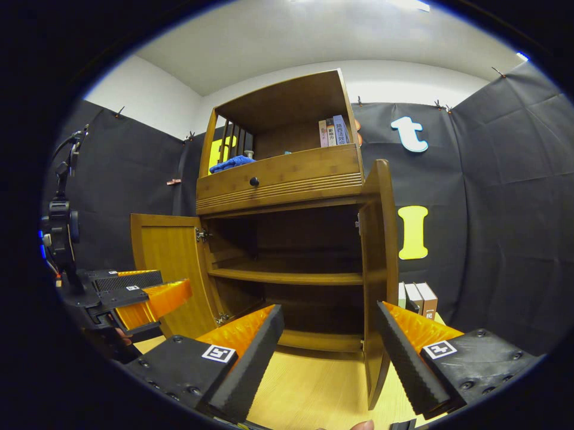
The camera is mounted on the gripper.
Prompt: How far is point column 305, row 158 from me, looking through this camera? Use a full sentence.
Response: Along the camera's viewing axis, point column 305, row 158 is 48.0 cm out.

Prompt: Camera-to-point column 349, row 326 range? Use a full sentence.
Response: The camera is separated from point column 349, row 326 by 57.8 cm.

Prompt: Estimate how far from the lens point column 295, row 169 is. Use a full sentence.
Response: Seen from the camera, point column 295, row 169 lies at a depth of 48.8 cm.

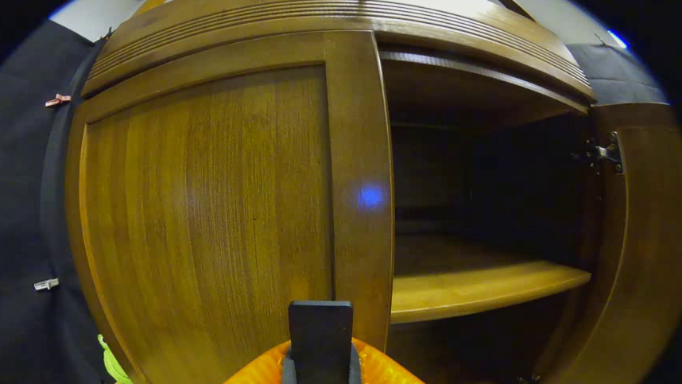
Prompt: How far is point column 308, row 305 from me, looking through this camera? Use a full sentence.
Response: Along the camera's viewing axis, point column 308, row 305 is 10.3 cm out.

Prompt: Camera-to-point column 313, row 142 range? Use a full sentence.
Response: The camera is separated from point column 313, row 142 by 15.4 cm.

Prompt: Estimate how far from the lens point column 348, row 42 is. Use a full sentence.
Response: Seen from the camera, point column 348, row 42 lies at a depth of 15.1 cm.

